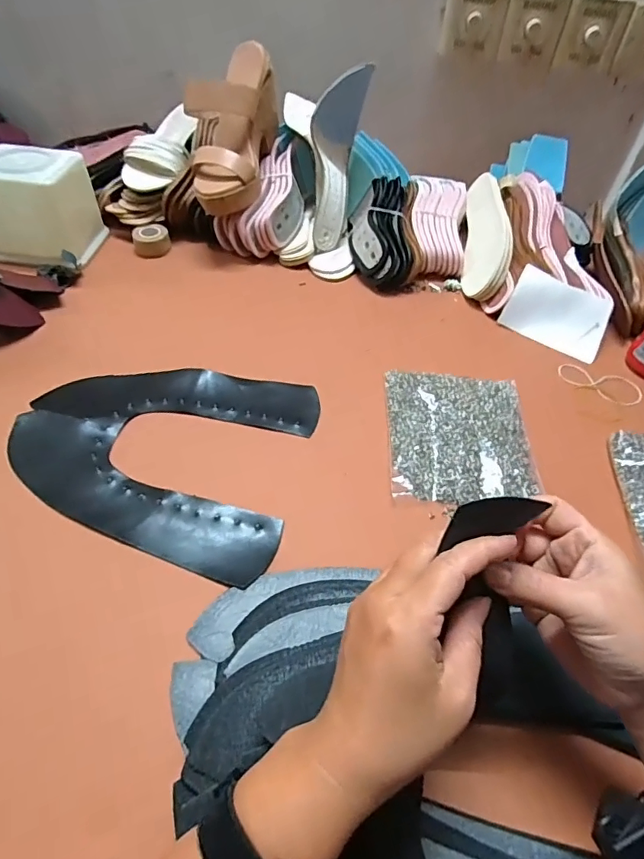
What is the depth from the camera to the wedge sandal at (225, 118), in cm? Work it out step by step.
Edge pixels: (235, 48), (252, 203)
Physical size across the line of sight: about 21.6 cm
Size in the image = sqrt((252 - 235)^2 + (203 - 48)^2) = 156 px
Focal length: about 490 px
Depth = focal length * physical size / size in the image = 490 * 21.6 / 156 = 67.8 cm
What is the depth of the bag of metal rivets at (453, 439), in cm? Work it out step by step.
Edge pixels: (388, 439), (528, 439)
Physical size across the line of sight: about 14.5 cm
Size in the image = 528 - 388 = 140 px
Depth = focal length * physical size / size in the image = 490 * 14.5 / 140 = 50.8 cm
